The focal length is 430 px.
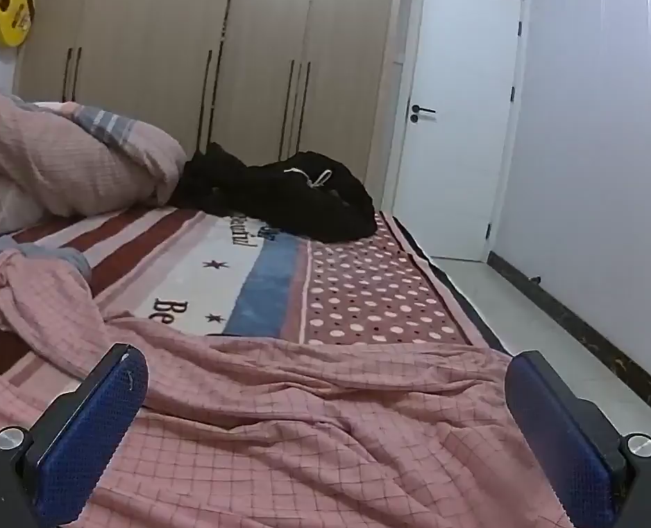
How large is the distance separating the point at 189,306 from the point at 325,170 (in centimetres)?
63.3

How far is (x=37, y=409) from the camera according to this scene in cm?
33.2

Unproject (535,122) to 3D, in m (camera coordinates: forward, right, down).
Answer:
(2.435, 1.373, -0.895)

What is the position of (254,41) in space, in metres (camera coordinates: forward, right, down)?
(1.927, -0.362, -1.119)

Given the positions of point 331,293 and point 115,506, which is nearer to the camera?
point 115,506

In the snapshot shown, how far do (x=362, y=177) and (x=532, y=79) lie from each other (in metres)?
1.46

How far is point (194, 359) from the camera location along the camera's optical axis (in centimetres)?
46.9

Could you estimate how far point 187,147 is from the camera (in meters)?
2.08

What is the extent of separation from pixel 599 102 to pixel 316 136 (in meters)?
1.53

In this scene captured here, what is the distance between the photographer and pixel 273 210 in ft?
3.72

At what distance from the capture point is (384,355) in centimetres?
52.3

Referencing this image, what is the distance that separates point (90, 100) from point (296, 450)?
2.29 metres

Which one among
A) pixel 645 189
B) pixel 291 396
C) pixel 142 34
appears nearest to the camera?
pixel 291 396

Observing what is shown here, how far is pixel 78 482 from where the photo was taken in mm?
73

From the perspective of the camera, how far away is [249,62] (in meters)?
1.96

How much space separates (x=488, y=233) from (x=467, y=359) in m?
2.68

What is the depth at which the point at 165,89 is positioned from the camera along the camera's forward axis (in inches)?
77.48

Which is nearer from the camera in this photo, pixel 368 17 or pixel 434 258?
pixel 368 17

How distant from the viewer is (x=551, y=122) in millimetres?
2251

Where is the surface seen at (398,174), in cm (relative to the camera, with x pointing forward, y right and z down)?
(276.9, 48.3, -59.2)

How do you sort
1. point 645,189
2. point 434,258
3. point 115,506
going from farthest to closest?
point 434,258 → point 645,189 → point 115,506

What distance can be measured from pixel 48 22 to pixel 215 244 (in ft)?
6.77

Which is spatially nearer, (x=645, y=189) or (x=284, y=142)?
(x=645, y=189)
